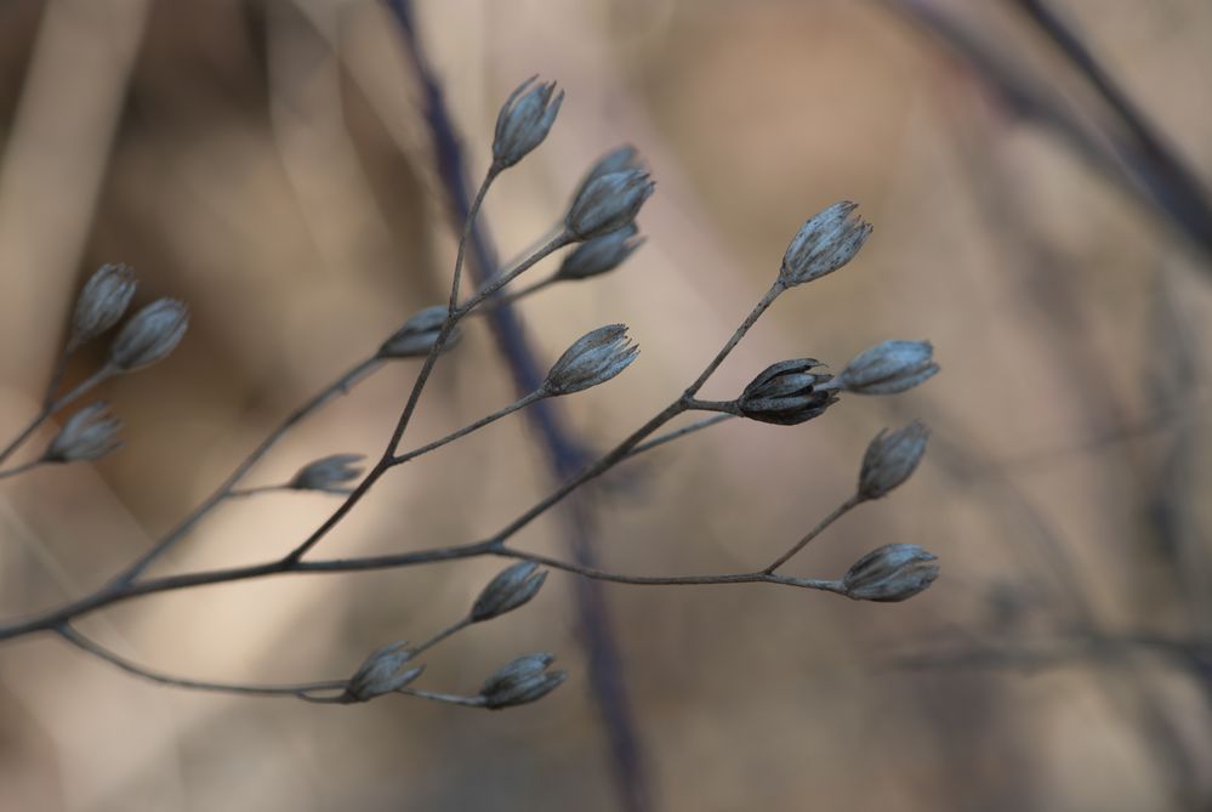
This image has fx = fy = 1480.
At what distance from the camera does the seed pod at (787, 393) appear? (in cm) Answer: Along the camera's viewing axis, the seed pod at (787, 393) is 8.5 cm out.
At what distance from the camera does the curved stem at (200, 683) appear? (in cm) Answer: Along the camera's viewing axis, the curved stem at (200, 683) is 8.7 cm out.
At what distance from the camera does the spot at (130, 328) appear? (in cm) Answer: Along the camera's viewing axis, the spot at (130, 328) is 9.7 cm out.
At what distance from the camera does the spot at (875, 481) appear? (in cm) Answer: Along the camera's viewing axis, the spot at (875, 481) is 9.2 cm out.
